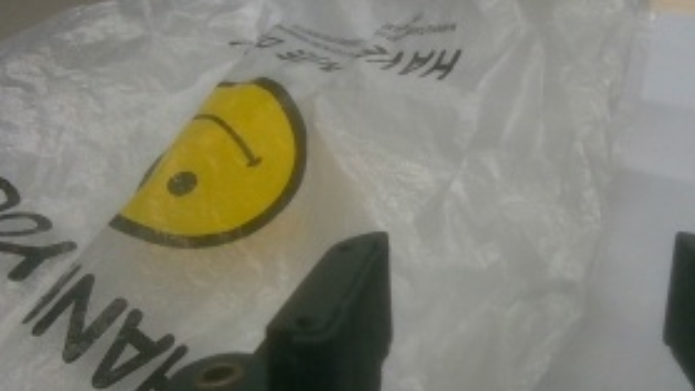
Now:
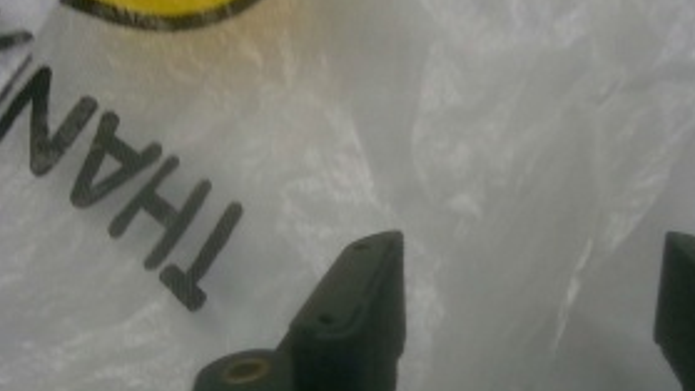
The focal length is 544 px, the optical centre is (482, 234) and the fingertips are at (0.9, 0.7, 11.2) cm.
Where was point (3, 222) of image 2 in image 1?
out of view
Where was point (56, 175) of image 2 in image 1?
[82, 361]
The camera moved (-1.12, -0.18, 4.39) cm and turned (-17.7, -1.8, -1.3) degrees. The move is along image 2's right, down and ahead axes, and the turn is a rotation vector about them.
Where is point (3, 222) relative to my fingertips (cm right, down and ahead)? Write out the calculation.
Match in image 1: out of view, so can't triangulate
Depth by eye ≈ 16.3 cm
Right of the camera ≈ -14.5 cm
Down from the camera ≈ -0.4 cm
From the fingertips = (right, down, depth) - fingertips = (-14.5, -0.4, 16.3) - (0.9, 0.7, 11.2) = (-15.4, -1.1, 5.1) cm
Is that point where the fingertips would close? no
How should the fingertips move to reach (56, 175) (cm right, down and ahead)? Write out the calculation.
Match in image 1: (82, 361)
Lens distortion: small
Corrected for the turn = (82, 361) rotated by (17.7, 1.8, 1.3) degrees = (115, 181)
Shift in x = 115 - 56 = 59 px
Pixels from centre = 115 - 482 = -367 px
Depth = (focal length · move right - pixels from centre · move ahead) / shift = (544 · (-1.12) - (-367) · 4.39) / 59 = (-609.28 - (-1611.13)) / 59 = 1001.85 / 59 = 17.0 cm
Right of the camera ≈ -13.5 cm
Down from the camera ≈ -1.9 cm
From the fingertips = (right, down, depth) - fingertips = (-13.5, -1.9, 17.0) - (0.9, 0.7, 11.2) = (-14.4, -2.6, 5.8) cm
Is that point where the fingertips would close? no
